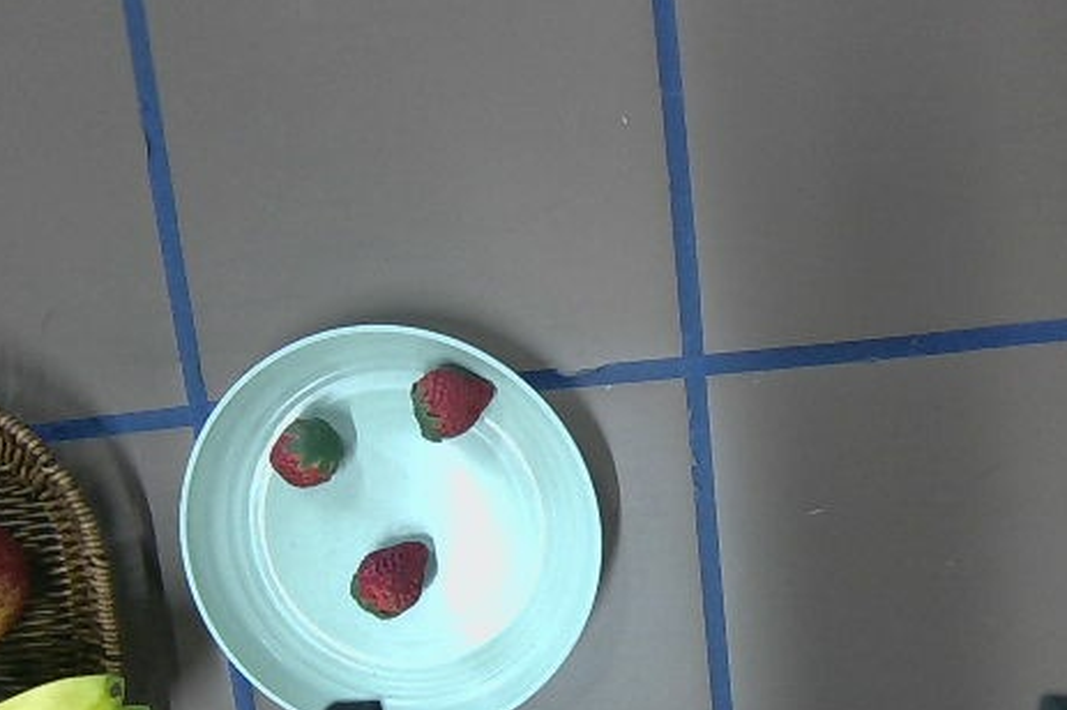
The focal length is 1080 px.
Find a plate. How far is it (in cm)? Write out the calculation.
Position in the image: (498, 496)
Endpoints: (185, 482), (598, 580)
Size in pixels = √((598 − 185)² + (580 − 482)²) = 424 px
Physical size ≈ 19.6 cm
Depth = focal length × physical size ÷ size in pixels = 1080 × 19.6 ÷ 424 = 49.9 cm
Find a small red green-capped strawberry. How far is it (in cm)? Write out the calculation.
Position in the image: (452, 397)
Endpoints: (419, 428), (473, 374)
Size in pixels = √((473 − 419)² + (428 − 374)²) = 76 px
Physical size ≈ 3.4 cm
Depth = focal length × physical size ÷ size in pixels = 1080 × 3.4 ÷ 76 = 48.3 cm
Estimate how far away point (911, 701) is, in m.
0.51
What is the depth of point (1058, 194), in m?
0.47
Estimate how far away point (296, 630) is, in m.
0.52
